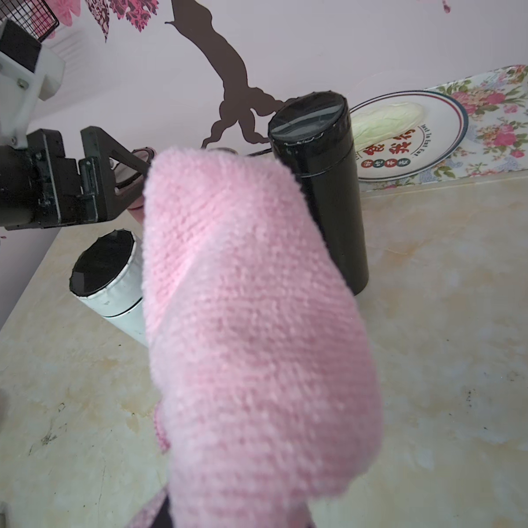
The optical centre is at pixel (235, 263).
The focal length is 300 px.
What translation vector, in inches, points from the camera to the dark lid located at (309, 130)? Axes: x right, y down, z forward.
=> (2.4, -3.4, 8.8)
